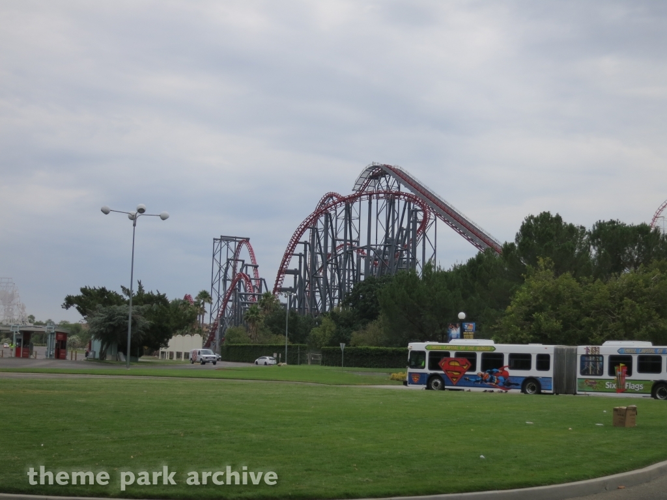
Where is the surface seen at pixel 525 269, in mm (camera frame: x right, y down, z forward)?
(12638, 1309, 49250)

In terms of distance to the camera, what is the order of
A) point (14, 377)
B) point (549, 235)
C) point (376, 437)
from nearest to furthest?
point (376, 437)
point (14, 377)
point (549, 235)

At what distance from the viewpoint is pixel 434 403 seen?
2066cm

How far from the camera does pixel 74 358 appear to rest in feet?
225

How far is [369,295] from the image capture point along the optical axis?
79.1m

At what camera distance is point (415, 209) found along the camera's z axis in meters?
68.2

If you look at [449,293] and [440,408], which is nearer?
[440,408]

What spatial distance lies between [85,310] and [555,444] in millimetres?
63528

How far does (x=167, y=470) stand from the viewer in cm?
875

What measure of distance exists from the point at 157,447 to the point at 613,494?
5.94 metres

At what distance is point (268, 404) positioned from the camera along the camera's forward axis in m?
17.6

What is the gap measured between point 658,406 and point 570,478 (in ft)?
51.0

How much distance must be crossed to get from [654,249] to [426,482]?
44.6 metres

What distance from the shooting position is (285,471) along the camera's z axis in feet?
29.3

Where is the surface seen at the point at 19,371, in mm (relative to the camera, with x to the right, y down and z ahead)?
(-14504, 5606, 34500)

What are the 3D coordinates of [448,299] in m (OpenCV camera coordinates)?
(9.16, 3.97, 59.53)

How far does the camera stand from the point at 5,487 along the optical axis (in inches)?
302

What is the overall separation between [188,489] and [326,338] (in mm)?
70873

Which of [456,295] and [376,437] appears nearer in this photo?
[376,437]

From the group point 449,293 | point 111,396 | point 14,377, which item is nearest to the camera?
point 111,396

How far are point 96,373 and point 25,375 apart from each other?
4.84 meters

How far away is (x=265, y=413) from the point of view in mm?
15195

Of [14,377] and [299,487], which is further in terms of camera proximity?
[14,377]
